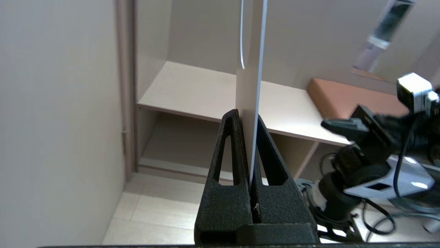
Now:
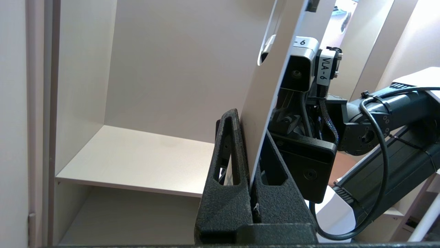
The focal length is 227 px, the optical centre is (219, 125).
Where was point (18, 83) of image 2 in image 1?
[108, 18]
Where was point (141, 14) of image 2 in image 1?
out of view
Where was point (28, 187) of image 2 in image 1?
[120, 109]
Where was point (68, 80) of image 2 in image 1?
[141, 14]
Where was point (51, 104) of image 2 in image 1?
[131, 38]
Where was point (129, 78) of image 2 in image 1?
[189, 13]
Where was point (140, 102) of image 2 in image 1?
[198, 37]
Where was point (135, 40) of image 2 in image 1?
out of view
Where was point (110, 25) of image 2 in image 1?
out of view
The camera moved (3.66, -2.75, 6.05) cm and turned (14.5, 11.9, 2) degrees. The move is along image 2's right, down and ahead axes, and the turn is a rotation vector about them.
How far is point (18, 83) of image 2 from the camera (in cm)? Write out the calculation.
Same point in image 1: (108, 18)
Lens distortion: small
Without the rotation = (108, 18) rotated by (-14.5, -11.9, -2) degrees = (52, 78)
Parallax in x = 52 - 18 = 34 px
Pixels from centre = 52 - 219 = -167 px
Depth = (focal length · move right - pixels from centre · move ahead) / parallax = (227 · 3.66 - (-167) · 6.05) / 34 = (830.82 - (-1010.35)) / 34 = 1841.17 / 34 = 54.2 cm
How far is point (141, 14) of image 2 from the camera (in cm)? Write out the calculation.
Same point in image 1: out of view, so can't triangulate
Depth ≈ 106.3 cm
